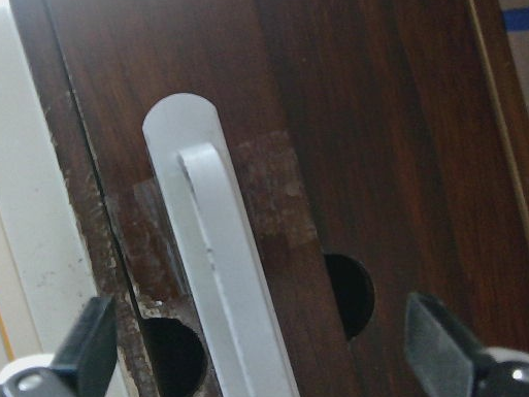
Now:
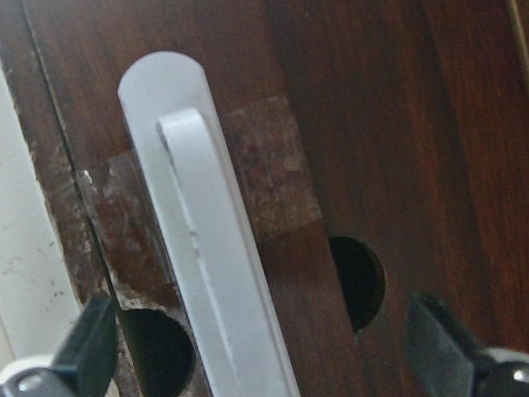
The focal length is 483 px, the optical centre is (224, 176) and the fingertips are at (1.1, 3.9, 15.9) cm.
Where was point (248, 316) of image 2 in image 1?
[257, 323]
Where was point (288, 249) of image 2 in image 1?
[288, 264]
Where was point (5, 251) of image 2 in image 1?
[40, 266]
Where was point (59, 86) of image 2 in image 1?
[91, 122]
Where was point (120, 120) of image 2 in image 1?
[143, 151]
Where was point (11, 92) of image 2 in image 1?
[49, 127]
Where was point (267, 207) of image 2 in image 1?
[270, 228]
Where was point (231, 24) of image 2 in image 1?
[239, 69]
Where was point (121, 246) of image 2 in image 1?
[143, 262]
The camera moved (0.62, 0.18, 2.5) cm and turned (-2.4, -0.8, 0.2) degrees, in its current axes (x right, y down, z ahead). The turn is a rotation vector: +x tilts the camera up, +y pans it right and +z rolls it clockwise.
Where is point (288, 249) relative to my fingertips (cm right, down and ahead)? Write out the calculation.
Match in image 1: (288, 264)
Lens distortion: small
Corrected for the turn = (288, 264) rotated by (2.4, 0.8, -0.2) degrees = (295, 243)
Shift in x = 295 − 288 = 7 px, too small to triangulate
Depth by eye ≈ 17.6 cm
Right of the camera = (x − centre x) × depth ÷ focal length = (288 − 224) × 17.6 ÷ 483 = 2.3 cm
Down from the camera = (y − centre y) × depth ÷ focal length = (249 − 176) × 17.6 ÷ 483 = 2.7 cm
Offset = (right, down, depth) − fingertips = (2.3, 2.7, 17.6) − (1.1, 3.9, 15.9) = (1.2, -1.2, 1.7) cm
Between the fingers? no
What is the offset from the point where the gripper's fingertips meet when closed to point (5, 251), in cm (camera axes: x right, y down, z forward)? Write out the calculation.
Match in image 1: (40, 266)
Lens distortion: small
Corrected for the turn = (40, 266) rotated by (2.4, 0.8, -0.2) degrees = (49, 245)
Shift in x = 49 − 5 = 44 px
Pixels from centre = 49 − 224 = -175 px
Depth = (focal length × move right − pixels from centre × move ahead) ÷ shift = (483 × 0.62 − (-175) × 2.5) ÷ 44 = (299.46 − (-437.5)) ÷ 44 = 736.96 ÷ 44 = 16.7 cm
Right of the camera = (x − centre x) × depth ÷ focal length = (5 − 224) × 16.7 ÷ 483 = -7.6 cm
Down from the camera = (y − centre y) × depth ÷ focal length = (251 − 176) × 16.7 ÷ 483 = 2.6 cm
Offset = (right, down, depth) − fingertips = (-7.6, 2.6, 16.7) − (1.1, 3.9, 15.9) = (-8.7, -1.3, 0.8) cm
Between the fingers? no
